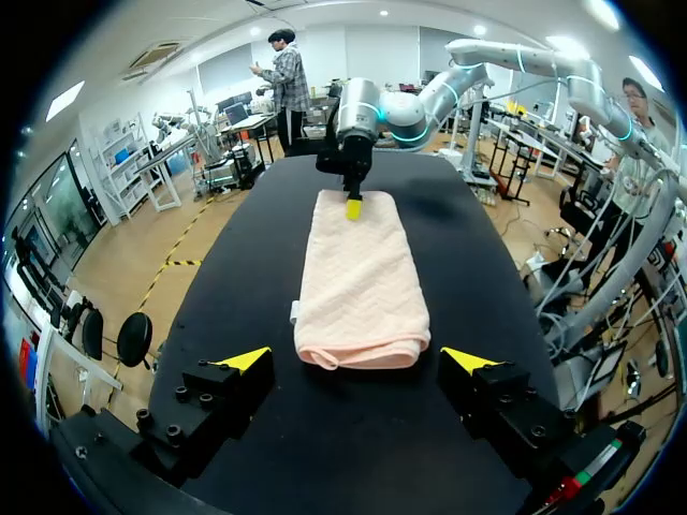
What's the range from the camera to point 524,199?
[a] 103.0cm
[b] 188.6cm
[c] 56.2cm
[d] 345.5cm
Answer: [b]
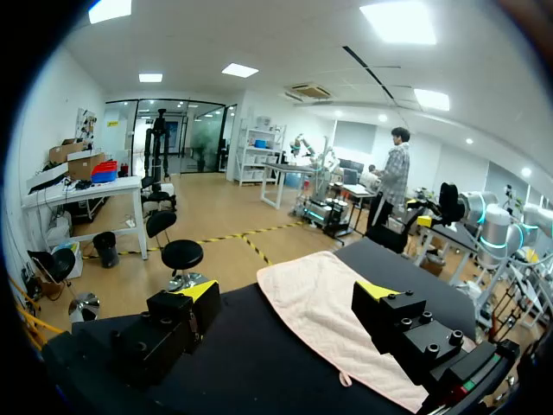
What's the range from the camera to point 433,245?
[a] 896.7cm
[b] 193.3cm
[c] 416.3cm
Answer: [b]
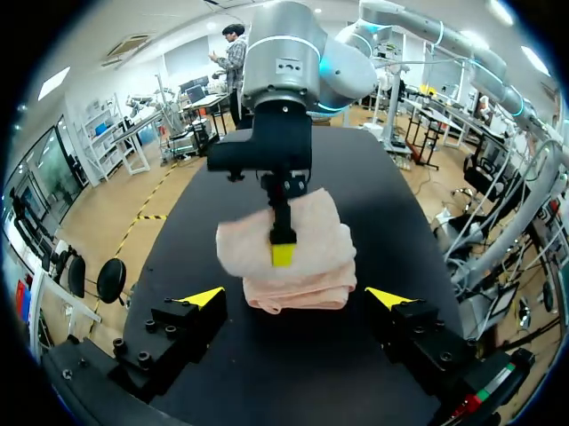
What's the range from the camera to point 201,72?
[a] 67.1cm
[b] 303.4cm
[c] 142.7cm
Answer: [b]
